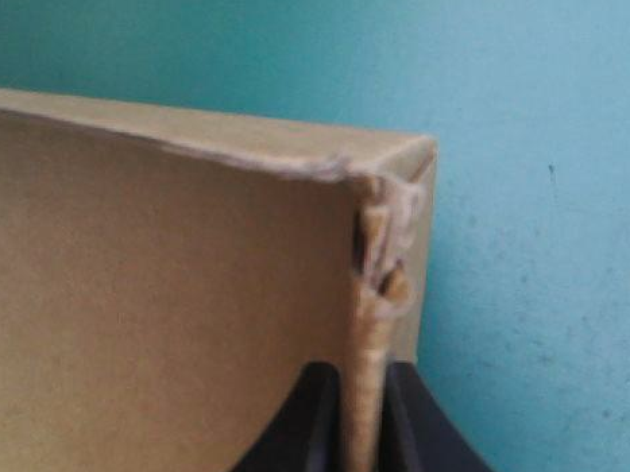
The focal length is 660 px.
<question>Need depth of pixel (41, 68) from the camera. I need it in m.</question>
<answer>About 0.272 meters.</answer>
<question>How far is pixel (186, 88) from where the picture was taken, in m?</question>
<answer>About 0.260 meters.</answer>
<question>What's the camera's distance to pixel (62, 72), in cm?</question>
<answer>About 27.0 centimeters.</answer>
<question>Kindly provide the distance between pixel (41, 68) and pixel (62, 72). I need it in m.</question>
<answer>About 0.009 meters.</answer>
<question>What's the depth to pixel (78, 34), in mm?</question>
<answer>About 271 millimeters.</answer>
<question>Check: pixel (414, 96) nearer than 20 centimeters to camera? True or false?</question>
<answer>False.</answer>
